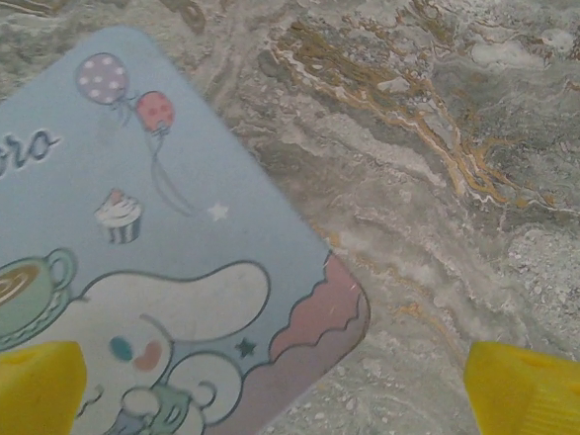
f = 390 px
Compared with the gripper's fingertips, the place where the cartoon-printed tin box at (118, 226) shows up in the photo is higher.
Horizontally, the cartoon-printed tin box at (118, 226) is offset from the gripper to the left.
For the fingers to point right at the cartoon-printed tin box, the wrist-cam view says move up.
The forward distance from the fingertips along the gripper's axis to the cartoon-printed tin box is 0.035 m.
